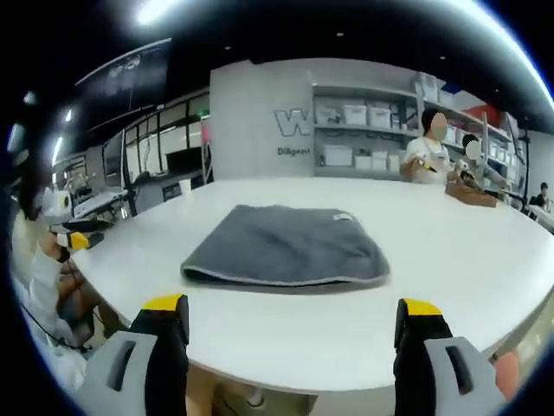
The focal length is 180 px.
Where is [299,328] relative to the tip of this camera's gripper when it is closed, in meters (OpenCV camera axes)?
(0.005, 0.079, 0.062)

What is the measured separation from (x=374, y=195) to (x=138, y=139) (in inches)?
213.49

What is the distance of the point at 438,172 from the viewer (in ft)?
3.388

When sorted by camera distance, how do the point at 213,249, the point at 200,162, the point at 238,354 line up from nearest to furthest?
the point at 238,354 → the point at 213,249 → the point at 200,162

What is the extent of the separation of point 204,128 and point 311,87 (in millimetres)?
1734

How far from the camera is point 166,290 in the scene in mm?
240

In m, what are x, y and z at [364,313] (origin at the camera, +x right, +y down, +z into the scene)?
(0.103, 0.127, 0.200)

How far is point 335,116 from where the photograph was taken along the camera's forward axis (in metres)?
2.028

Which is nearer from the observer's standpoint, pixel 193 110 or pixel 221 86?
pixel 221 86

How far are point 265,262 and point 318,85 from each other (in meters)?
2.293

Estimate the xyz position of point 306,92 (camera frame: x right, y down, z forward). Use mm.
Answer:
(327, -1949, 2386)

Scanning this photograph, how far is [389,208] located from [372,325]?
1.671ft

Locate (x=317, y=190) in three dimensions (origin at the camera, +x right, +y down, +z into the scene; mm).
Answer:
(150, -126, 863)

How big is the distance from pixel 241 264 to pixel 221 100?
3.111m

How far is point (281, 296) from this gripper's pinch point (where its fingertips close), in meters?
0.132

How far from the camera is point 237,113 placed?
255.0cm

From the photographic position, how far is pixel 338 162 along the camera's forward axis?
7.763 ft

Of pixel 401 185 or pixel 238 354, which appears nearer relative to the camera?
pixel 238 354

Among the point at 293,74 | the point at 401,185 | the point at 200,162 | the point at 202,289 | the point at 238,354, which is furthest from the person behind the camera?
the point at 200,162

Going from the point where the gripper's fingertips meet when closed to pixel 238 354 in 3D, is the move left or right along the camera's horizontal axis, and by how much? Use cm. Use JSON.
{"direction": "left", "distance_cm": 6.3}

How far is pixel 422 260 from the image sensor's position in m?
0.285

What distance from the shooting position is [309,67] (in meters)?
2.210

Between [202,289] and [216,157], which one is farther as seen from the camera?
[216,157]

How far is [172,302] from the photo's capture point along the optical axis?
0.080 meters

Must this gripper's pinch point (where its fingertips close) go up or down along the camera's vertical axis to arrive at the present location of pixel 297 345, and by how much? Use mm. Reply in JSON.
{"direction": "down", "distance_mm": 88}

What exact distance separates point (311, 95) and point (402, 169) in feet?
4.567

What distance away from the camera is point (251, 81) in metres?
2.326
